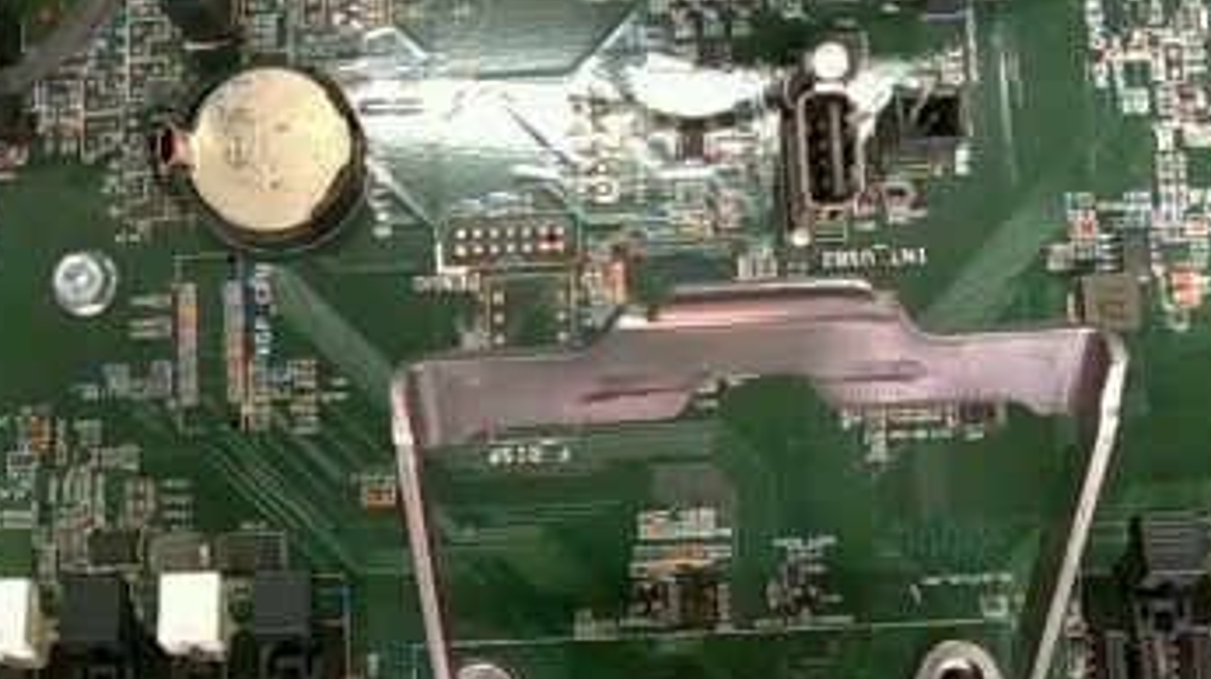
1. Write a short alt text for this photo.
A green circuit board with a round coin battery, a metal bracket and many small components.
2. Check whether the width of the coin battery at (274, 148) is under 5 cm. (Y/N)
Y
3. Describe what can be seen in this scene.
A green circuit board fills the view, with a round silver battery at the upper left and an upright USB port near the top. A shiny metal bracket crosses the lower middle, and white and black connectors line the lower left edge. Bright light reflects off the board near the top.
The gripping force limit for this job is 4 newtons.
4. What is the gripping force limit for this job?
4 newtons
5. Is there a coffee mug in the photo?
No, there isn't one.
